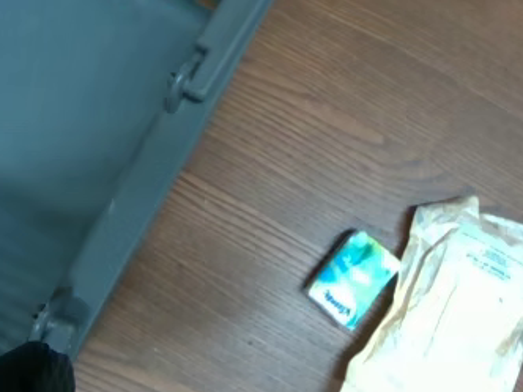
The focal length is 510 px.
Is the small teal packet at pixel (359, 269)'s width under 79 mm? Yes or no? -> Yes
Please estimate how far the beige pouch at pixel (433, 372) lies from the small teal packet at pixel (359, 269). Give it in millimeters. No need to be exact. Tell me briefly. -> About 108 mm, straight-line.
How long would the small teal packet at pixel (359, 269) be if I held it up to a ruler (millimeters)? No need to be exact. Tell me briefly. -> Maybe 73 mm.
